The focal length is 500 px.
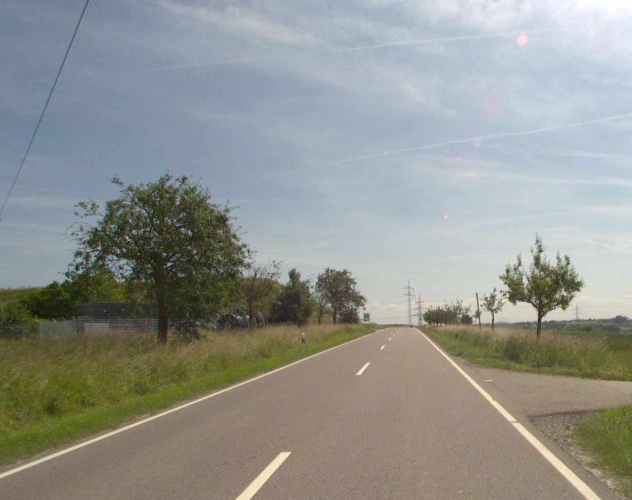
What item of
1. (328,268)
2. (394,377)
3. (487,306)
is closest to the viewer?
(394,377)

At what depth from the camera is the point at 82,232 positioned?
1891 centimetres

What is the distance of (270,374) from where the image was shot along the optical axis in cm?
1584

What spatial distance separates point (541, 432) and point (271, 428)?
3793 mm

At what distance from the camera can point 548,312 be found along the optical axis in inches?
775

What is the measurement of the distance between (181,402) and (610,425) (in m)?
8.54

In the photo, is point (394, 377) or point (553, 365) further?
point (553, 365)

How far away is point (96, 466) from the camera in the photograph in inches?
231

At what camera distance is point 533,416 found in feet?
23.9

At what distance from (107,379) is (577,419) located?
991cm

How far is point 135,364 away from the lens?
14600mm

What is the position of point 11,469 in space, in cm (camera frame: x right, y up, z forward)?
(-337, -247, 607)

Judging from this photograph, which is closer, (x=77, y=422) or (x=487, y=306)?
(x=77, y=422)

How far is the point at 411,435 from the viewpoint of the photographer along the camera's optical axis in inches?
249

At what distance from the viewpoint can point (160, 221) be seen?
62.4 feet

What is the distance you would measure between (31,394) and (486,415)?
8.26m

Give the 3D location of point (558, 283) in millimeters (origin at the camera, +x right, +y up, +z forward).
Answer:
(9633, -1235, 18649)

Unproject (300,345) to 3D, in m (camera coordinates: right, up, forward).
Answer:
(-0.78, -5.51, 29.60)

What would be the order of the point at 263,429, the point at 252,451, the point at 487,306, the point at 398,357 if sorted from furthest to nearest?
1. the point at 487,306
2. the point at 398,357
3. the point at 263,429
4. the point at 252,451

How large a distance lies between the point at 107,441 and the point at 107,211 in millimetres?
14225

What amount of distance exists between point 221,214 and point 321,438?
1320cm

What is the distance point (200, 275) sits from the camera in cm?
2076

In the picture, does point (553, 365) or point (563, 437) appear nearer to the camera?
point (563, 437)
